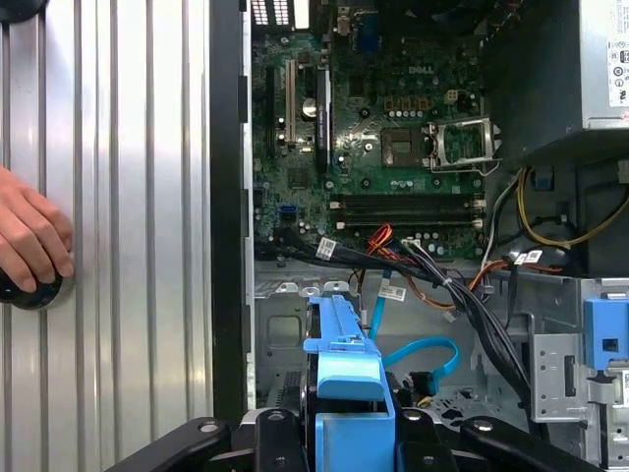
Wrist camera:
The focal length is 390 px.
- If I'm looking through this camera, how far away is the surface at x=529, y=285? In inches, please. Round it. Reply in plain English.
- Measured from the camera, the surface at x=529, y=285 is 13 inches away.
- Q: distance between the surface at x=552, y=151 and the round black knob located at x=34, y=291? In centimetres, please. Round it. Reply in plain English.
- As the crow flies, the surface at x=552, y=151 to the round black knob located at x=34, y=291 is 50 centimetres.
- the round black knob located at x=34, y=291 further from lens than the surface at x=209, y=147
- Yes
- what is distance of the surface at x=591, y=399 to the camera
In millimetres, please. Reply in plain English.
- From where the picture was taken, the surface at x=591, y=399 is about 265 millimetres away.
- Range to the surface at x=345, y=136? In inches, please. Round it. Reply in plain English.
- In camera coordinates, the surface at x=345, y=136 has a depth of 16 inches.
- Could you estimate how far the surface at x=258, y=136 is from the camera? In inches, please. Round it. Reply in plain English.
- The surface at x=258, y=136 is at a depth of 16 inches.
